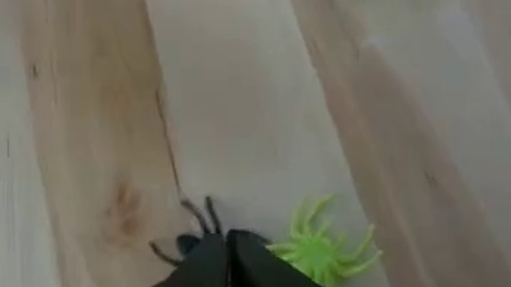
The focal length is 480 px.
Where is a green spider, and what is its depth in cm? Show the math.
Position in the image: (315, 252)
Edge pixels: (293, 218), (362, 270)
Apparent span = √((362 - 293)² + (270 - 218)²) = 86 px
Actual span ≈ 2.2 cm
Distance = focal length · actual span / apparent span = 480 · 2.2 / 86 = 12.3 cm
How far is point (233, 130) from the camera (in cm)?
13.9
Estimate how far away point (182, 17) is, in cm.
15.1
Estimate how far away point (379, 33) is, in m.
0.139
